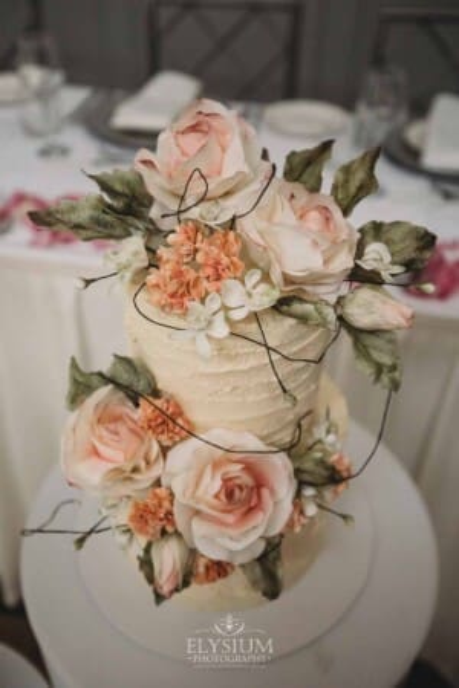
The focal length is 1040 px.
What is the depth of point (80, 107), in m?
1.581
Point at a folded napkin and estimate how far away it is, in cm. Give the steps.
Position in the image: (156, 103)
Edge pixels: (113, 127), (198, 80)
Apparent size = sqrt((198 - 113)**2 + (127 - 80)**2) = 97 px
True size ~ 13.7 cm
Depth = focal length * true size / apparent size = 1040 * 13.7 / 97 = 146.9 cm
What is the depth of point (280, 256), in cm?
82.7
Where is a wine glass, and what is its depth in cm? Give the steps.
Position in the image: (42, 90)
Edge pixels: (34, 34), (49, 156)
Apparent size = sqrt((49 - 34)**2 + (156 - 34)**2) = 123 px
True size ~ 17.7 cm
Depth = focal length * true size / apparent size = 1040 * 17.7 / 123 = 149.7 cm
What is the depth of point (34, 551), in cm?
101.9
